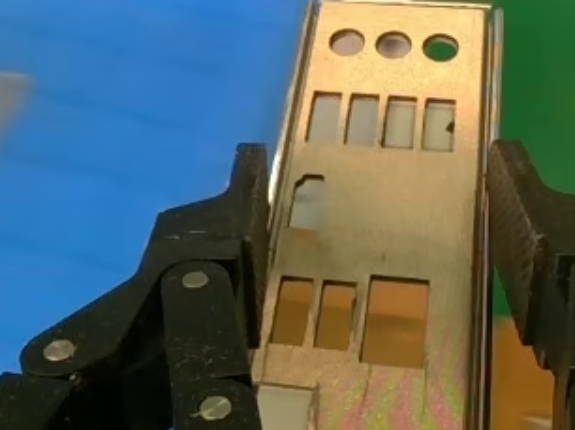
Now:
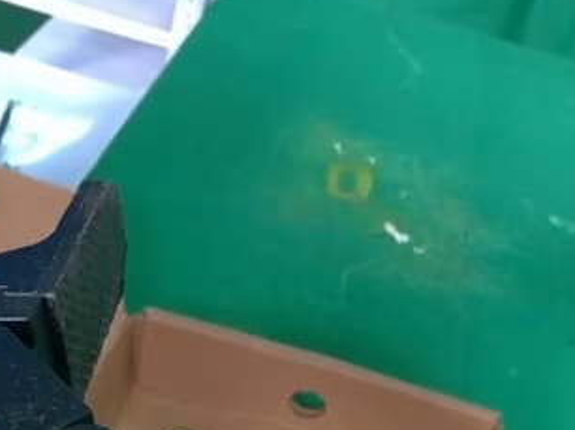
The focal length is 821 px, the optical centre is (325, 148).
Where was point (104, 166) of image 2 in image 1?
hidden
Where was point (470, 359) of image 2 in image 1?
out of view
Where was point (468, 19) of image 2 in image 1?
out of view
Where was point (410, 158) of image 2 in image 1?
out of view
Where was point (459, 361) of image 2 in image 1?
out of view
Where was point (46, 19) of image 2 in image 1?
out of view
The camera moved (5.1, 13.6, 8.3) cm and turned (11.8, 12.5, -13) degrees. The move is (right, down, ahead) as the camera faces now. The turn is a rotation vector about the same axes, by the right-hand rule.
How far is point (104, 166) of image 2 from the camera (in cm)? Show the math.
In image 1: hidden, so can't triangulate
Estimated depth: about 52.8 cm
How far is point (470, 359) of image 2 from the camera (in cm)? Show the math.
In image 1: out of view, so can't triangulate
Estimated depth: about 47.2 cm
